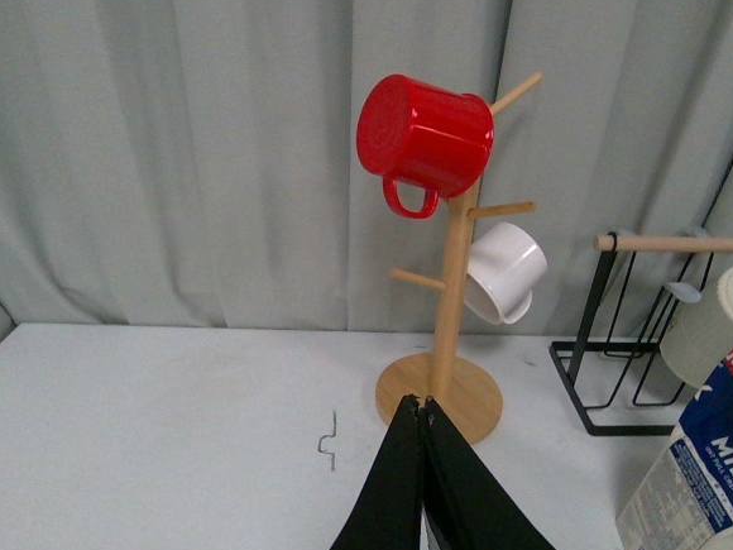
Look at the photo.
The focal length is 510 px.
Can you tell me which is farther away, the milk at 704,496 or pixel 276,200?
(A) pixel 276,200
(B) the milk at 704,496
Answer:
(A)
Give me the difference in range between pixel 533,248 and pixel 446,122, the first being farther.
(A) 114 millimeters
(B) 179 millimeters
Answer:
(A)
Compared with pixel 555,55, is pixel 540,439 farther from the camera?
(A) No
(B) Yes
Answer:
(B)
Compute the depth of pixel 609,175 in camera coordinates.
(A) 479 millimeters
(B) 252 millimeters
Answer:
(A)
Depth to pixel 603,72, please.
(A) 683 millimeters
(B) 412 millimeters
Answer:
(B)
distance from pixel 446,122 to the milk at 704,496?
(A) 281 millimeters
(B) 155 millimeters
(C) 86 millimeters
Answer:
(A)
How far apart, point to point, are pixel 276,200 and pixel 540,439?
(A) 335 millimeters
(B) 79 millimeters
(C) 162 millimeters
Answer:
(A)
